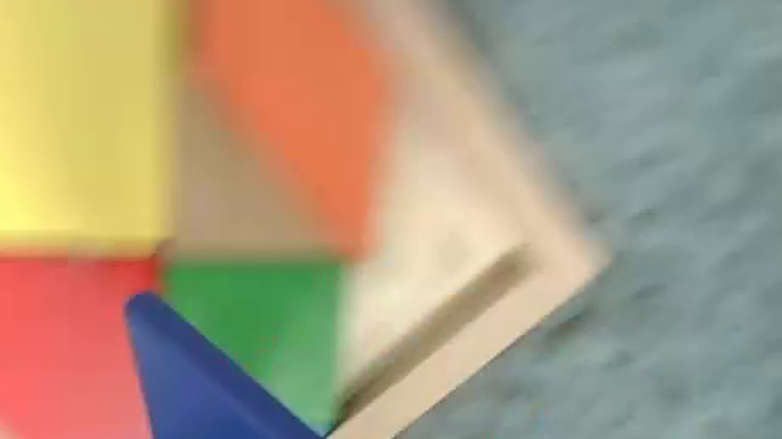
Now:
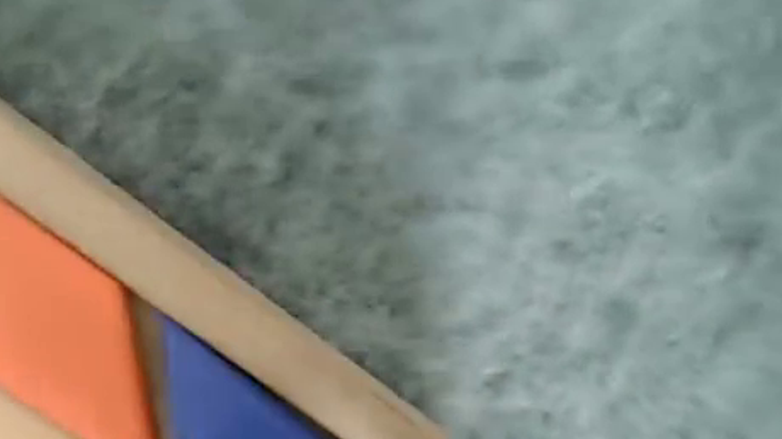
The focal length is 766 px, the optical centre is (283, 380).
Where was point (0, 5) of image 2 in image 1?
out of view
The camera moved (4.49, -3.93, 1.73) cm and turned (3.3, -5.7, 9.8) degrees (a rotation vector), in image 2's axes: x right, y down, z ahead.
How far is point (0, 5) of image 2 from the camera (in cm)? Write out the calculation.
In image 1: out of view, so can't triangulate
Estimated depth ≈ 12.1 cm
